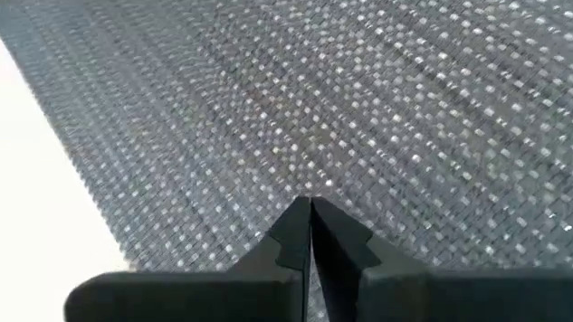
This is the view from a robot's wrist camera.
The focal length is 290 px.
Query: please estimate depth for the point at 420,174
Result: roughly 0.107m
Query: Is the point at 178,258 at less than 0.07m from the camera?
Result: no
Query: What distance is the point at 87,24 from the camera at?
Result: roughly 0.179m
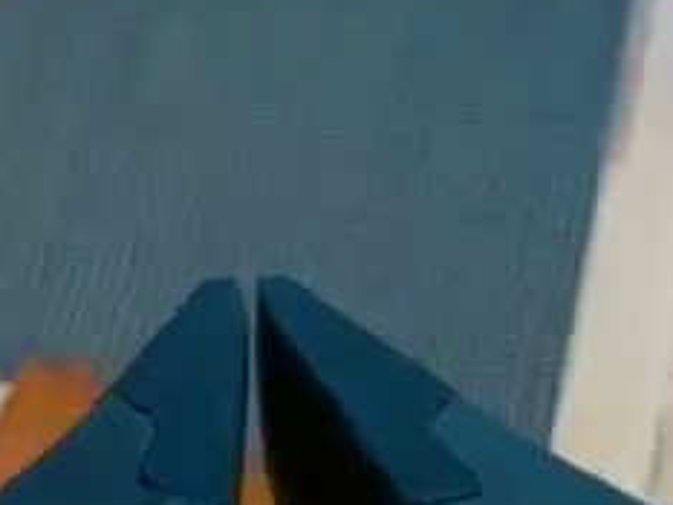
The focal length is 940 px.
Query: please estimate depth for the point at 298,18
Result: roughly 0.539m
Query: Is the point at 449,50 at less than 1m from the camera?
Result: yes
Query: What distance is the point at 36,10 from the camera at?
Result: roughly 0.506m
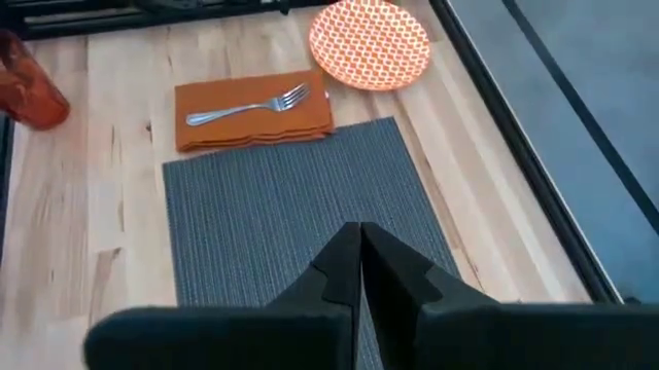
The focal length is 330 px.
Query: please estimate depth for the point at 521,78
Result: roughly 1.569m
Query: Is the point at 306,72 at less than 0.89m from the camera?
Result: yes
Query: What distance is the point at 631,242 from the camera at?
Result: roughly 1.271m
